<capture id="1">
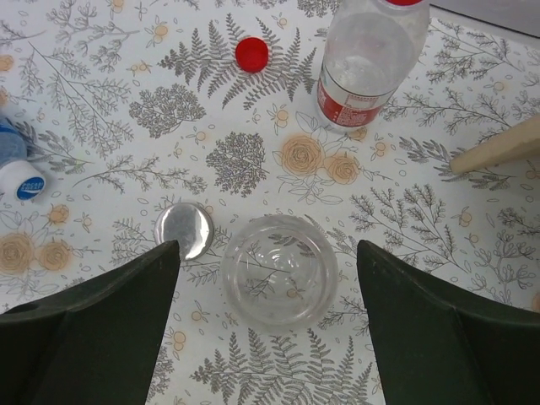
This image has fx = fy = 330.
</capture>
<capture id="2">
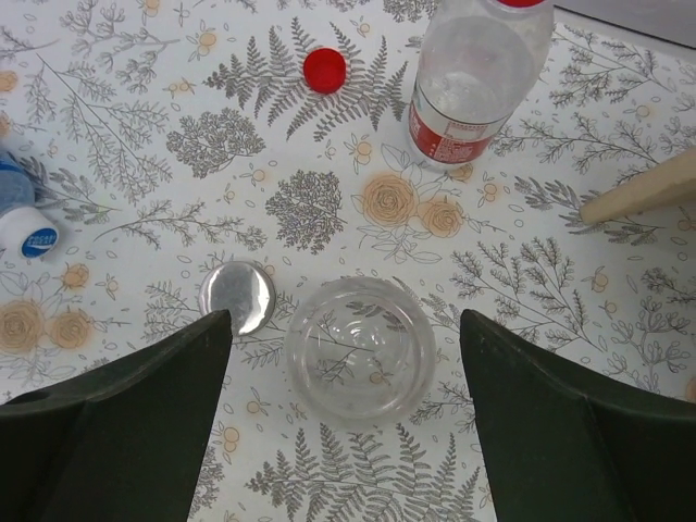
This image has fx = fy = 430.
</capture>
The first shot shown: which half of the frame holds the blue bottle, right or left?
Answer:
left
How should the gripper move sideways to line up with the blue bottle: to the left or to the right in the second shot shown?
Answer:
left
